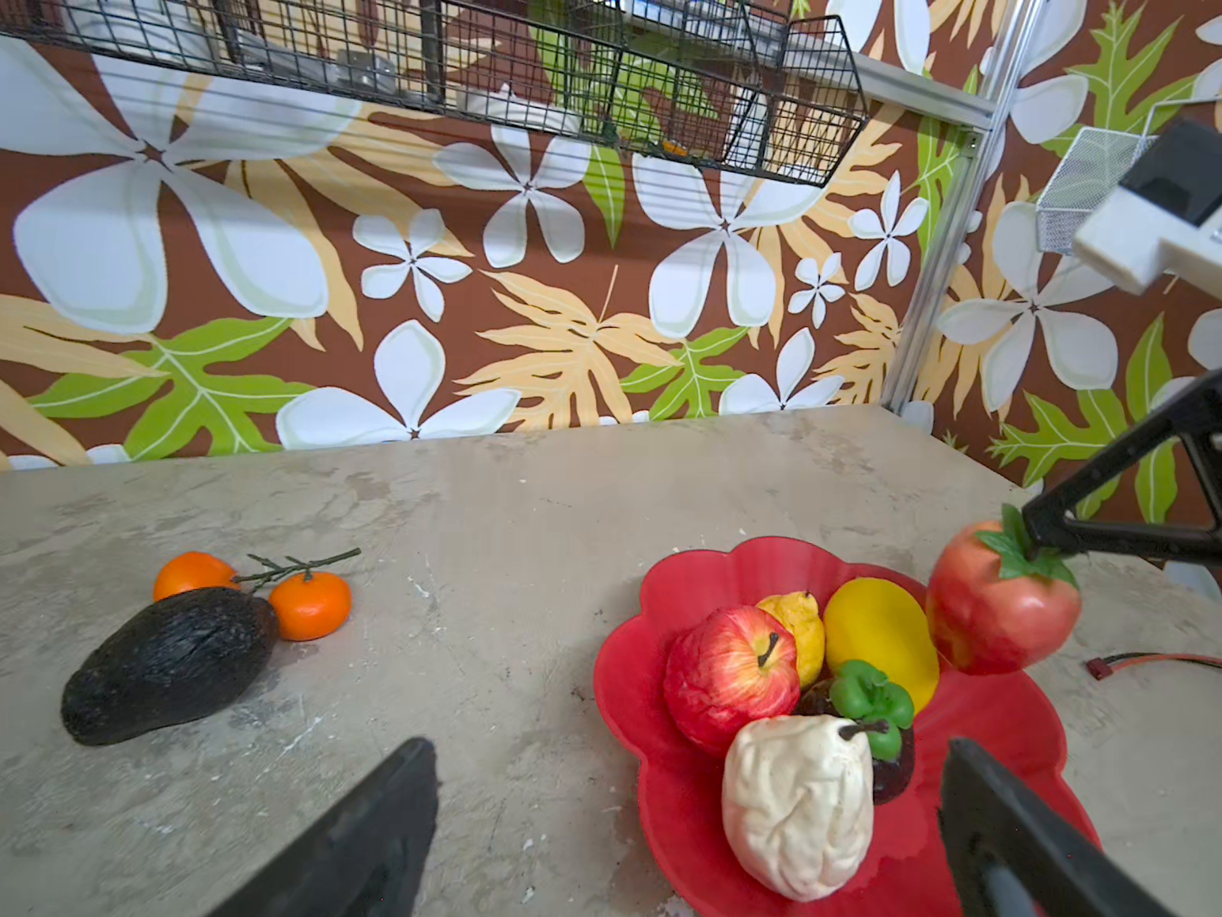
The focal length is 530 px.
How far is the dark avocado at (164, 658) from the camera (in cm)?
24.1
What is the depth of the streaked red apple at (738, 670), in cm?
28.0
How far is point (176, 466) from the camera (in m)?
0.444
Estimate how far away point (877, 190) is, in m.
0.715
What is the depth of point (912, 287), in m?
0.828
